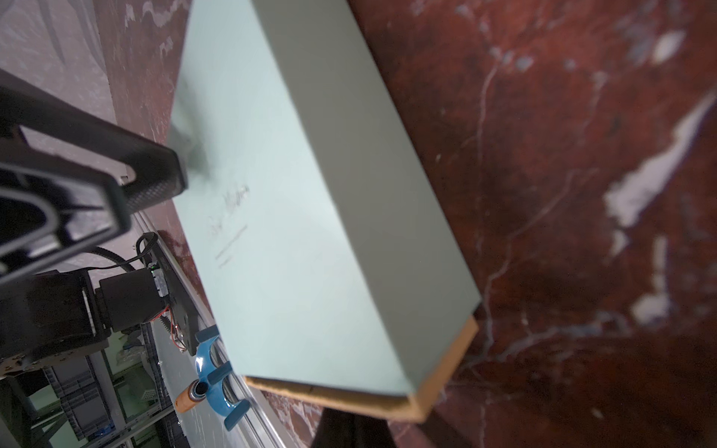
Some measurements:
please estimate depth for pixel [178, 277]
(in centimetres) 30.7 cm, roughly.
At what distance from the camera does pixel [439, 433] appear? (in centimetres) The camera is 8.2 cm from pixel [439, 433].
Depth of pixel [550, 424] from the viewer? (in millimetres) Depth: 59 mm.
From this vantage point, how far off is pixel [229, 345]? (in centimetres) Pixel [229, 345] sits about 9.7 cm away.
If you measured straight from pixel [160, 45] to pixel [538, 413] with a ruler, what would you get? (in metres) 0.292 m or so.
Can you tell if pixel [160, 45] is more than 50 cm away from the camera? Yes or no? No
